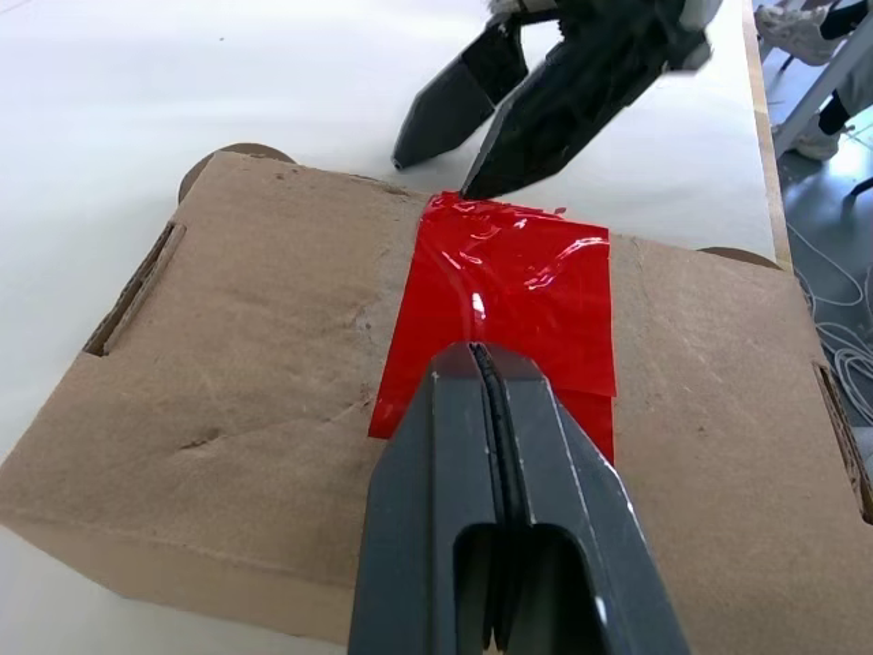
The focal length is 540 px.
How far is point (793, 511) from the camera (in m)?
0.102
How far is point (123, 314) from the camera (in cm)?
10.9
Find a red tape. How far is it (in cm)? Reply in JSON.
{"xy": [527, 272], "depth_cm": 11.8}
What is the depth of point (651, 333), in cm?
12.2
